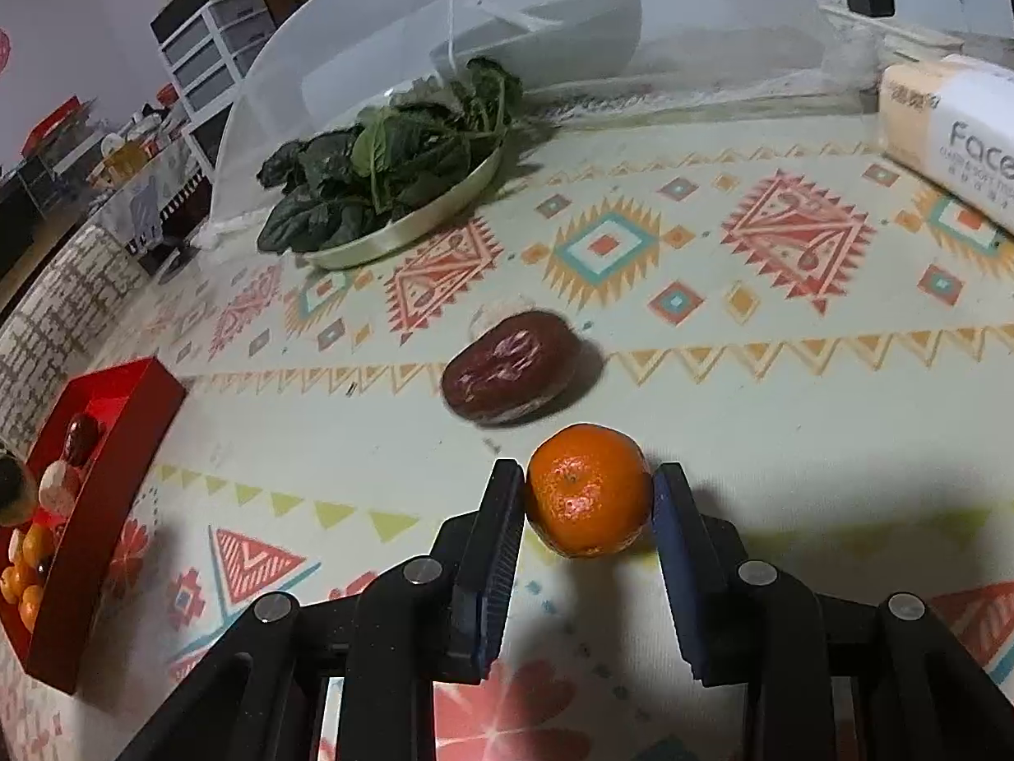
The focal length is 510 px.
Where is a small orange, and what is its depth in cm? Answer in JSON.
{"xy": [589, 490], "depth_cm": 11.2}
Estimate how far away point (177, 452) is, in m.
0.225
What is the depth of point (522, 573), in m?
0.139
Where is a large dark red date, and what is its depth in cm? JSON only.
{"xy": [509, 375], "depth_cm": 16.4}
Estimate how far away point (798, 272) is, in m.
0.193
